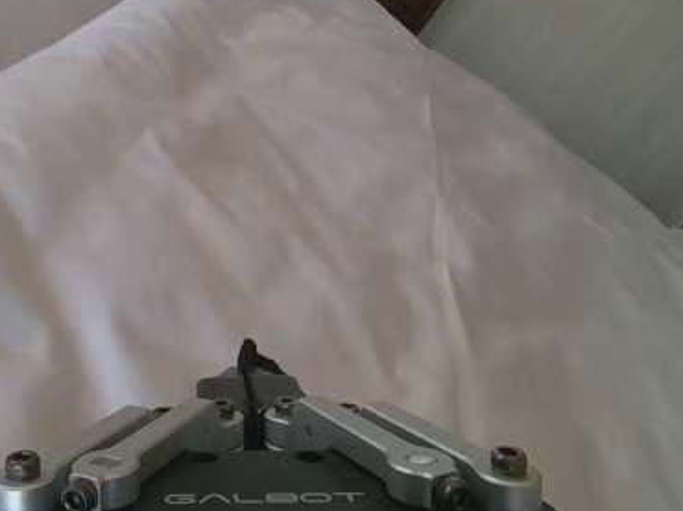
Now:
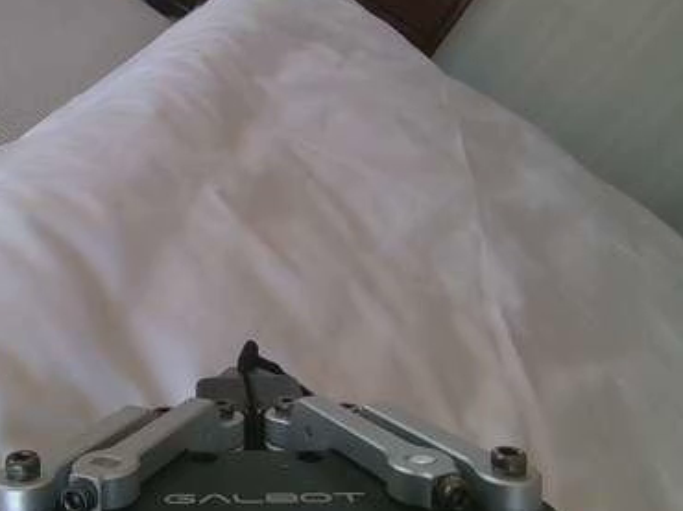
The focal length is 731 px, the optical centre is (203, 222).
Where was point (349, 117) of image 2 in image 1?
[313, 78]
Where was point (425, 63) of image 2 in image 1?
[401, 32]
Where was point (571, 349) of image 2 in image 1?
[519, 312]
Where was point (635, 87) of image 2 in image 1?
[622, 70]
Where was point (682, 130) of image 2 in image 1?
[666, 114]
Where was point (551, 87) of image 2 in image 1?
[537, 68]
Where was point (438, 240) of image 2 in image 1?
[391, 200]
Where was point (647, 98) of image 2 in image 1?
[632, 81]
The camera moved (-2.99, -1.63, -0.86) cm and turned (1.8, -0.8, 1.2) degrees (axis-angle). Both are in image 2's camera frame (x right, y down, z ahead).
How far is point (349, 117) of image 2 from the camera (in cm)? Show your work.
In image 1: (313, 78)
Lens distortion: small
Corrected for the turn = (313, 78) rotated by (-1.8, 0.8, -1.2) degrees = (320, 99)
Disparity in x = 320 - 349 = -29 px
Pixels from centre = 320 - 203 = 117 px
Depth = (focal length · move right - pixels from centre · move ahead) / disparity = (731 · (-2.99) - 117 · (-0.86)) / (-29) = (-2185.69 - (-100.62)) / (-29) = -2085.07 / (-29) = 71.9 cm
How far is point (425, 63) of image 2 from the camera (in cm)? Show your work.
In image 1: (401, 32)
Lens distortion: small
Corrected for the turn = (401, 32) rotated by (-1.8, 0.8, -1.2) degrees = (407, 51)
Disparity in x = 407 - 425 = -18 px
Pixels from centre = 407 - 203 = 204 px
Depth = (focal length · move right - pixels from centre · move ahead) / disparity = (731 · (-2.99) - 204 · (-0.86)) / (-18) = (-2185.69 - (-175.44)) / (-18) = -2010.25 / (-18) = 111.7 cm
